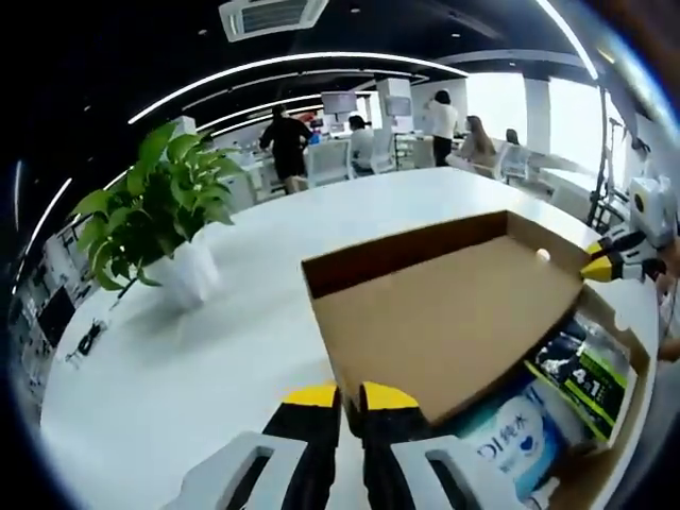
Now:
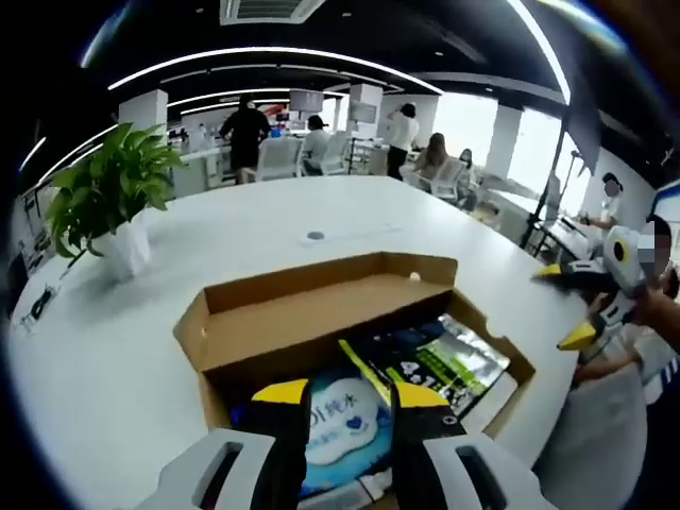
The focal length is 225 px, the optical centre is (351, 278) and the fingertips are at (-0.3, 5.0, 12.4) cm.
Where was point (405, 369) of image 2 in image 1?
[577, 377]
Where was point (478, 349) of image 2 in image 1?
[610, 344]
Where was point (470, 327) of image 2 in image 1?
[598, 323]
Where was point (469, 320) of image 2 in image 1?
[599, 316]
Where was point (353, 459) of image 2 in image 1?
[526, 479]
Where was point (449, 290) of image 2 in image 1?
[583, 286]
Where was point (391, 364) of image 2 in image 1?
[567, 376]
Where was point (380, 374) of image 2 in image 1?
[564, 388]
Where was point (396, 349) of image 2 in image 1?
[564, 358]
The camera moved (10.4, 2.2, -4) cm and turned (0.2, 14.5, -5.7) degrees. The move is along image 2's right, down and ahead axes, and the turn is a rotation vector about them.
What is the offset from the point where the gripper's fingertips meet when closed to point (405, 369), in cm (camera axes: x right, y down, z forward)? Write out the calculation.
Match in image 1: (577, 377)
Lens distortion: too large to triangulate
Depth ≈ 18.3 cm
Right of the camera ≈ 4.7 cm
Down from the camera ≈ 8.0 cm
From the fingertips = (right, down, depth) - fingertips = (4.7, 8.0, 18.3) - (-0.3, 5.0, 12.4) = (5.0, 3.0, 5.9) cm
Between the fingers? no
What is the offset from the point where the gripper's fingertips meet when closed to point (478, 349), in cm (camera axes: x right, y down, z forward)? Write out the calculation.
Match in image 1: (610, 344)
Lens distortion: too large to triangulate
Depth ≈ 21.8 cm
Right of the camera ≈ 14.4 cm
Down from the camera ≈ 8.1 cm
From the fingertips = (right, down, depth) - fingertips = (14.4, 8.1, 21.8) - (-0.3, 5.0, 12.4) = (14.7, 3.1, 9.4) cm
Between the fingers? no
